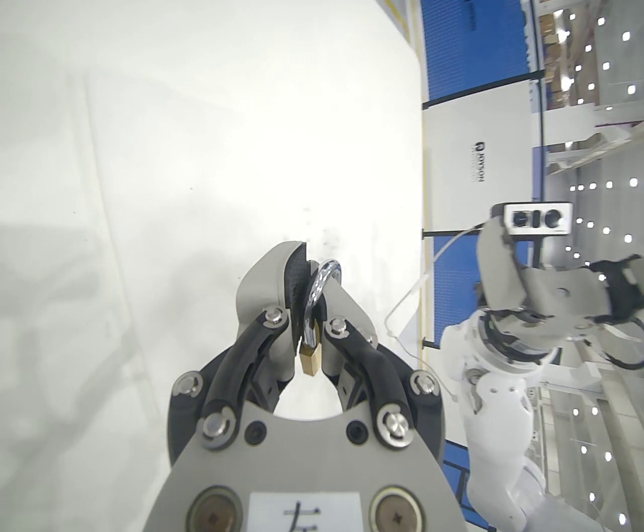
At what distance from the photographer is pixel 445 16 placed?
206.9cm

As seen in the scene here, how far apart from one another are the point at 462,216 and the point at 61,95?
292.8 centimetres

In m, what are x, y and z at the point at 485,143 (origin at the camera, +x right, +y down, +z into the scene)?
(1.613, -1.152, 2.162)

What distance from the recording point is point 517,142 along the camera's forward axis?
6.604 ft

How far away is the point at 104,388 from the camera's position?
0.12 meters

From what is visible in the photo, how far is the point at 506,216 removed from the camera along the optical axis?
23.7 cm

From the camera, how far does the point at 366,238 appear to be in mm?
345

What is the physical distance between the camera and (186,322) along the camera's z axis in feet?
0.51

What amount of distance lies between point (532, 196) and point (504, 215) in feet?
8.54

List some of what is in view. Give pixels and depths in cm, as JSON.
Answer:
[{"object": "steel shackle", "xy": [324, 279], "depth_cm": 11.7}, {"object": "lock", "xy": [309, 358], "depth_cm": 11.8}]

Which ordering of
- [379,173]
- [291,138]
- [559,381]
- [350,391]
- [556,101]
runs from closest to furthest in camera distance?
[350,391], [291,138], [379,173], [556,101], [559,381]

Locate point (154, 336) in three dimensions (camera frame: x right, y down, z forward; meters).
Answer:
(-0.095, 0.041, 0.140)

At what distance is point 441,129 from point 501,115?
0.52 meters

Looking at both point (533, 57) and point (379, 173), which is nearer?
point (379, 173)

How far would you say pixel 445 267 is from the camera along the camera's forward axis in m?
2.72

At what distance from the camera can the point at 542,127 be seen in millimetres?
1889

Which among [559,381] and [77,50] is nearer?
[77,50]

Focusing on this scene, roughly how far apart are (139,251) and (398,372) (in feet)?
0.47
